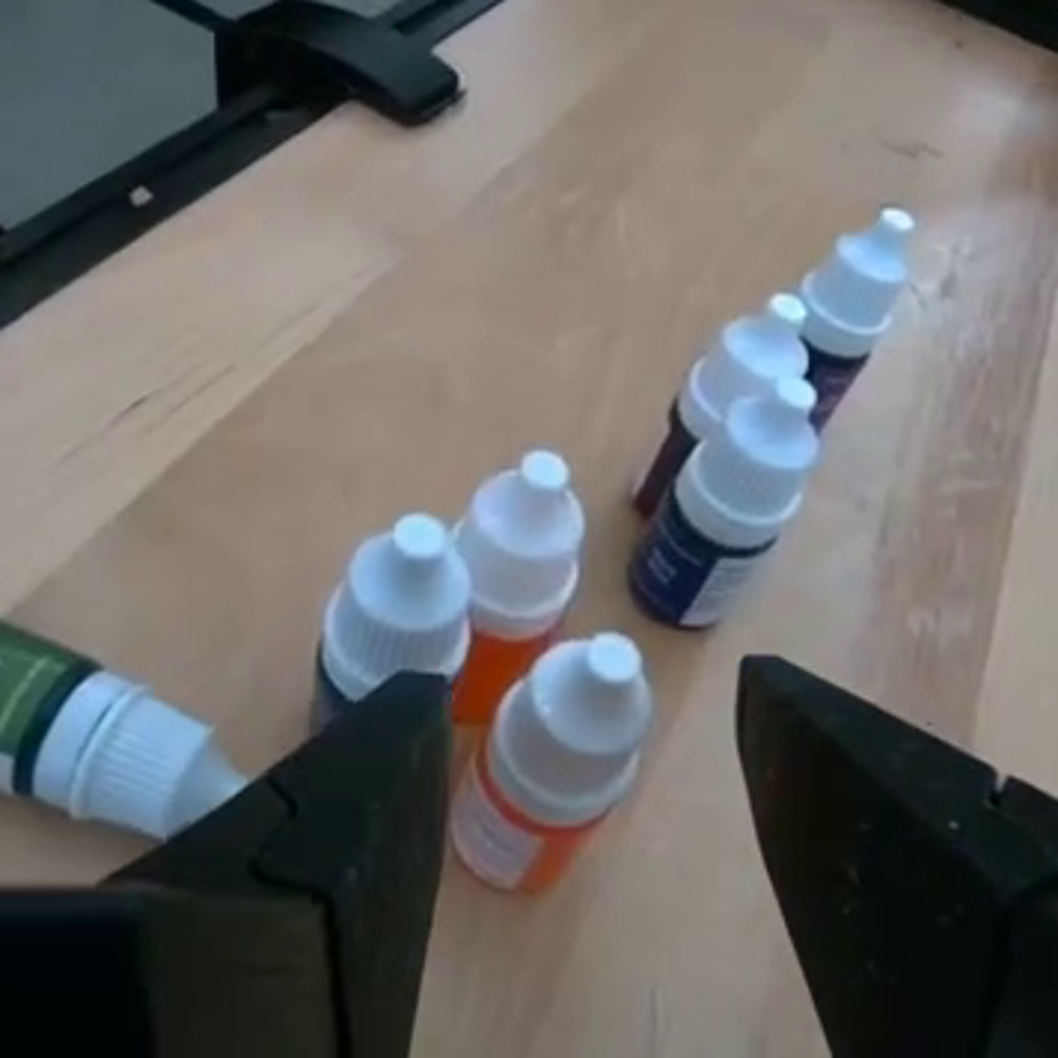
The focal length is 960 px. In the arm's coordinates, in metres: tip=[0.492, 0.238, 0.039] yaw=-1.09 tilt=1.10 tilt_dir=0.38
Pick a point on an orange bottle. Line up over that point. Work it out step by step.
Orange bottle: at (545, 768)
Where the gripper would land: (595, 691)
Offset right in the picture ~ -0.005 m
Offset up in the picture ~ -0.008 m
Picture right, in the arm's axes = (cos(yaw), sin(yaw)) = (cos(-1.09), sin(-1.09)) = (0.462, -0.887)
Picture up, in the arm's axes = (-sin(yaw), cos(yaw)) = (0.887, 0.462)
Move = offset right * picture right + offset up * picture up = -0.005 * (0.462, -0.887) + (-0.008) * (0.887, 0.462) = (-0.009, 0.001) m
Target = tip + move = (0.492, 0.238) + (-0.009, 0.001) = (0.483, 0.239) m
Distance to move = sqrt((-0.009)**2 + 0.001**2) = 0.009 m
Lined up already (within 0.02 m)? 0.009 < 0.02, so yes
